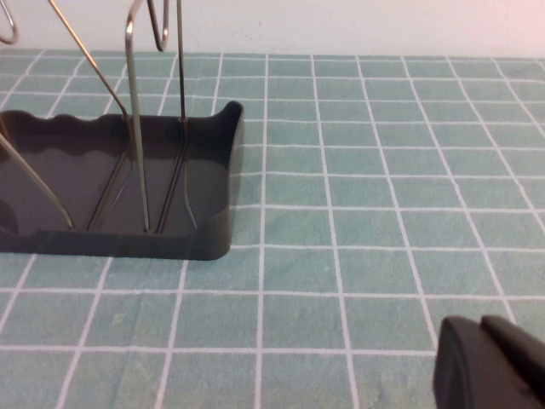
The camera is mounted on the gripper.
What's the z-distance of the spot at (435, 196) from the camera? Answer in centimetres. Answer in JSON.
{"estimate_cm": 39}
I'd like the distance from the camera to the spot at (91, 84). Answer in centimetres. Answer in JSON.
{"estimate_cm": 52}
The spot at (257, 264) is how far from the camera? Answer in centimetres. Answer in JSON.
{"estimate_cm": 33}
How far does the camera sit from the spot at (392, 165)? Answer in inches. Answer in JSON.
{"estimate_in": 16}
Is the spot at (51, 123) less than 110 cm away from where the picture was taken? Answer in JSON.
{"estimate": true}
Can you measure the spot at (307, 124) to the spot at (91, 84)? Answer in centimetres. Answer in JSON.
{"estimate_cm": 23}
